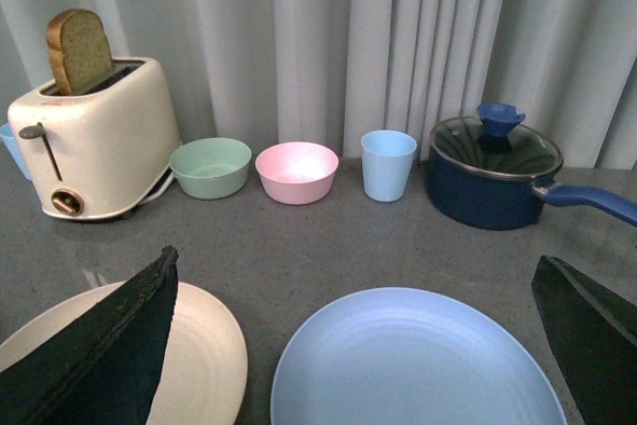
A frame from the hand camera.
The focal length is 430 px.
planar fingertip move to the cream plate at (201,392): 10.4 cm to the left, then 26.1 cm down.
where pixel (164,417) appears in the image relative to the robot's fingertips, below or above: Below.
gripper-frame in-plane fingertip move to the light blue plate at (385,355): 5.3 cm to the right, then 26.6 cm down.
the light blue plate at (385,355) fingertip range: 32.2 cm.
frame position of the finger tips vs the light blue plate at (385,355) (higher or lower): Higher.
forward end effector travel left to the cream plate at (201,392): 13.5 cm.
